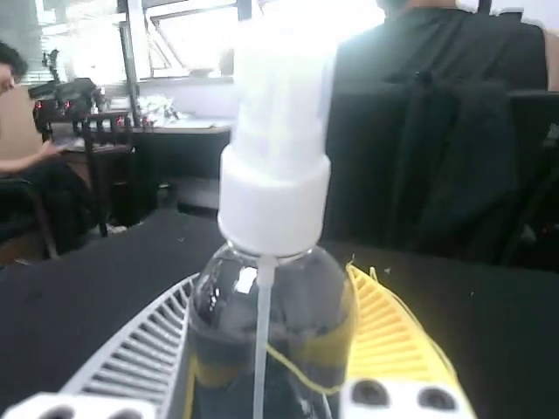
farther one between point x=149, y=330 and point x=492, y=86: point x=492, y=86
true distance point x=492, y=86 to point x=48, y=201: 191 cm
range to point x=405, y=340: 9 cm
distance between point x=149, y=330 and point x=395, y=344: 6 cm
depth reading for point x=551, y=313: 33 cm
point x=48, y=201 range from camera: 188 cm
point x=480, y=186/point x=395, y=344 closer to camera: point x=395, y=344
